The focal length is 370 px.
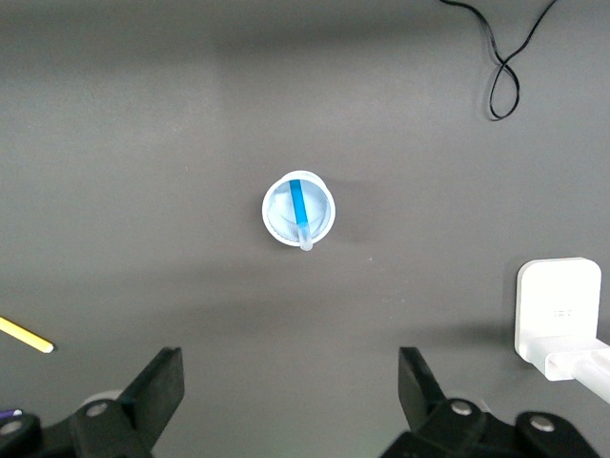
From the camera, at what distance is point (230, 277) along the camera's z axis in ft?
1.924

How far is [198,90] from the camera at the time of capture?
0.529 metres

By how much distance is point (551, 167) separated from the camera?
53.8 cm

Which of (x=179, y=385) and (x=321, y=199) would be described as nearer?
(x=179, y=385)

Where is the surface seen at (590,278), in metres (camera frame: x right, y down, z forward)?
(0.430, 0.073, 0.556)

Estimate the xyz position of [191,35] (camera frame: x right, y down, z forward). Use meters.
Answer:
(-0.164, -0.273, 0.514)

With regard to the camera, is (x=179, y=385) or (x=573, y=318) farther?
(x=573, y=318)

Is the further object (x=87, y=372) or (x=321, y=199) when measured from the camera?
(x=87, y=372)

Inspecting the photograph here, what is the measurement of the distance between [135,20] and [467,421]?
61.0cm

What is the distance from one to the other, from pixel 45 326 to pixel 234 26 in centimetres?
57.1

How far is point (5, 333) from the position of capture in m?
0.620

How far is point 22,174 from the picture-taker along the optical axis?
22.13 inches

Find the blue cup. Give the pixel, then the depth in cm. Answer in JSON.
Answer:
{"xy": [298, 208], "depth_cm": 48.9}

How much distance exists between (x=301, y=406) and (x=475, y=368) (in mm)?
299

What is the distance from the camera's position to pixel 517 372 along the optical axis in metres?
0.607

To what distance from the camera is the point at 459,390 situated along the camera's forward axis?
0.617 meters

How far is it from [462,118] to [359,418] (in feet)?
1.686

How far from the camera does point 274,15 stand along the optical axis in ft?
1.663
